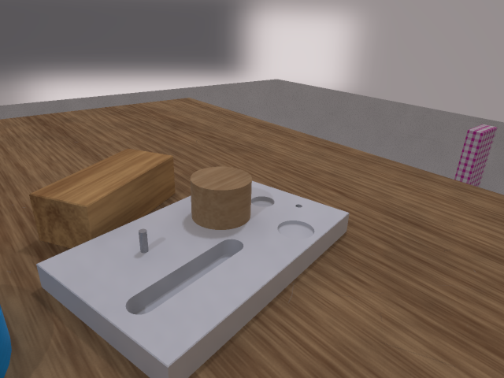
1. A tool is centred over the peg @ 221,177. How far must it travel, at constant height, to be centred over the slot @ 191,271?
~7 centimetres
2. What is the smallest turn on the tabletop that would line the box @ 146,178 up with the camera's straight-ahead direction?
~19 degrees
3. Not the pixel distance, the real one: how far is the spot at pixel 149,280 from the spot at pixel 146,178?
~12 centimetres
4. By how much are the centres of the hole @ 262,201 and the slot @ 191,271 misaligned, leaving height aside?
~11 centimetres
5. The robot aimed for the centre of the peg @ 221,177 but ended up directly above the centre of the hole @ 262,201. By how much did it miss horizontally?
~4 centimetres
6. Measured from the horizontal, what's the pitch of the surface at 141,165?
~0 degrees
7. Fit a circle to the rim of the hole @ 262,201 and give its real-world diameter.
~2 centimetres
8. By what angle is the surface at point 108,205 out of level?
~90 degrees
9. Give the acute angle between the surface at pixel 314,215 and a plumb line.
~90 degrees
